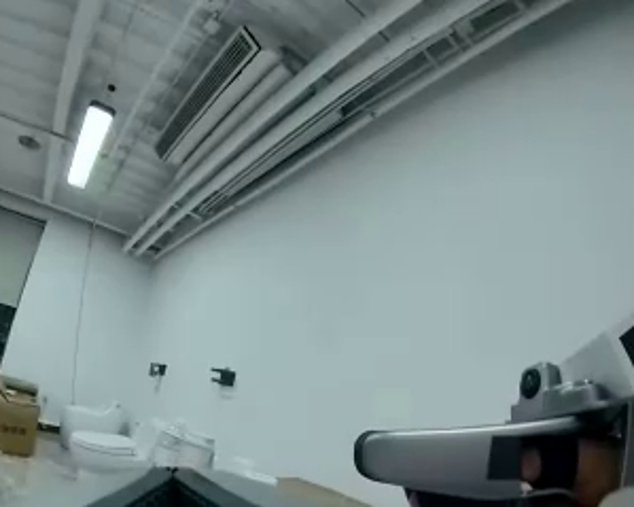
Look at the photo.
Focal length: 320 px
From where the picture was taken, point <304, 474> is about 1.37 m away.
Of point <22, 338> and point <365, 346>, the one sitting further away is point <22, 338>.
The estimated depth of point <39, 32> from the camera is 1.44 m.
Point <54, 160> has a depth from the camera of 2.34 m.
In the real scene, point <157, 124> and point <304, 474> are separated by 2.67 m, point to point.
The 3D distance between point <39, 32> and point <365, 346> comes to 2.75 m.
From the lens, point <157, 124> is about 2.38 m away.
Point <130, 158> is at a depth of 2.67 m.
